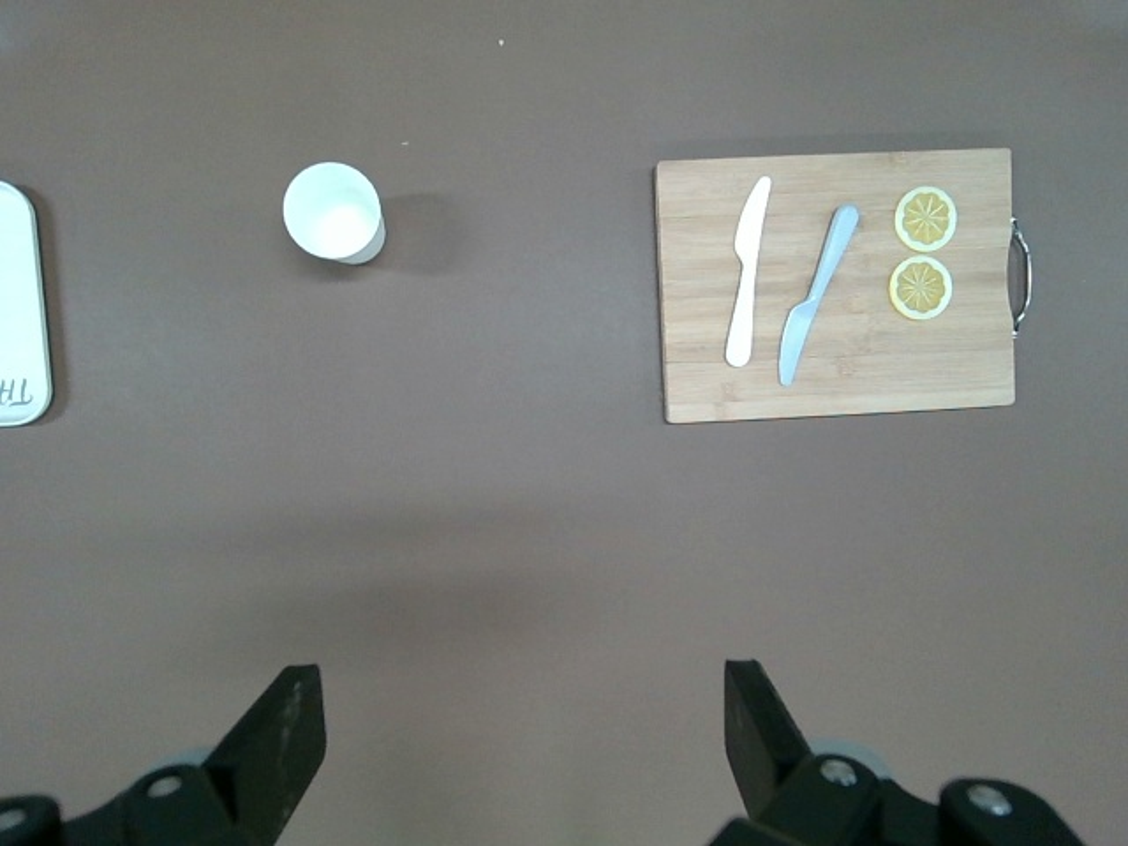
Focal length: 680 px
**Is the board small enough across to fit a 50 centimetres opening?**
yes

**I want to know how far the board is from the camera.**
62.5 centimetres

